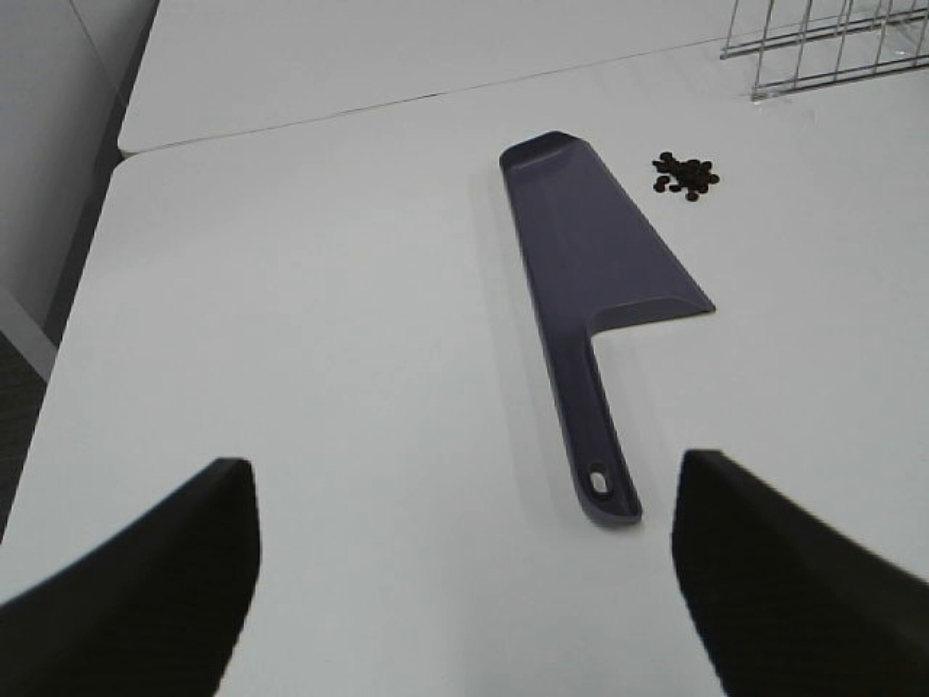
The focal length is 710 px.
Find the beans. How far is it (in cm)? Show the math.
Position in the image: (687, 174)
Edge pixels: (657, 171), (711, 184)
Apparent size = √((711 - 657)² + (184 - 171)²) = 56 px
Actual size ≈ 4.1 cm
Distance from the camera = focal length × actual size / apparent size = 710 × 4.1 / 56 = 52.0 cm
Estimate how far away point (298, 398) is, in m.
0.453
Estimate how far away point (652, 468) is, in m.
0.393
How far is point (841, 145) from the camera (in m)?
0.547
